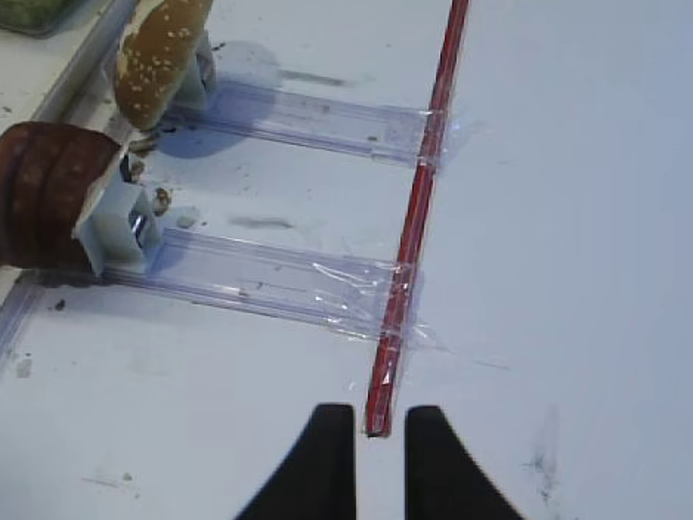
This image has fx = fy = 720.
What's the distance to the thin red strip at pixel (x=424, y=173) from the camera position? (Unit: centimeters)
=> 38.3
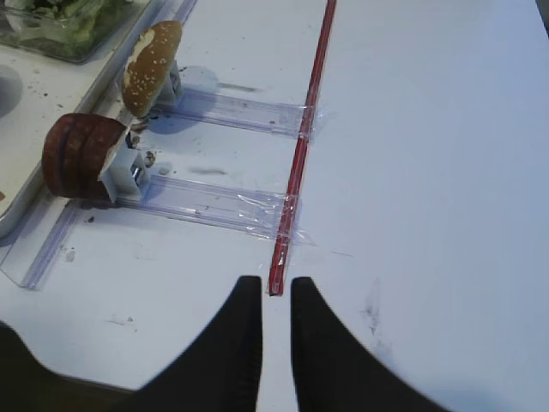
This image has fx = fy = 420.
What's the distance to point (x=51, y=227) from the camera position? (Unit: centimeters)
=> 31.9
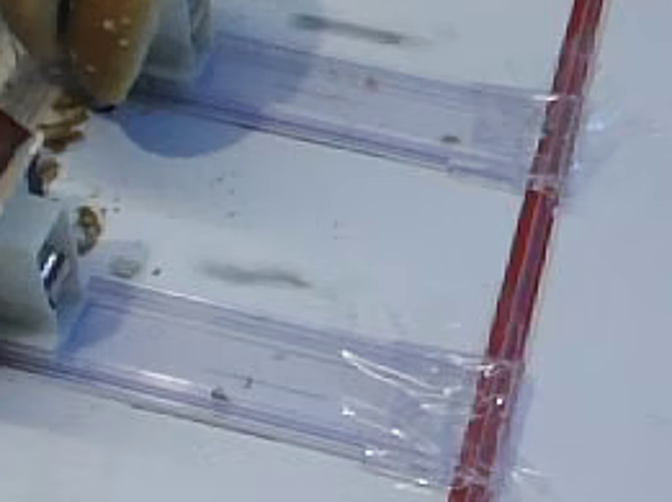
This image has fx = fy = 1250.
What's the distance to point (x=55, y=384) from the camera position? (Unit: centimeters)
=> 33.6
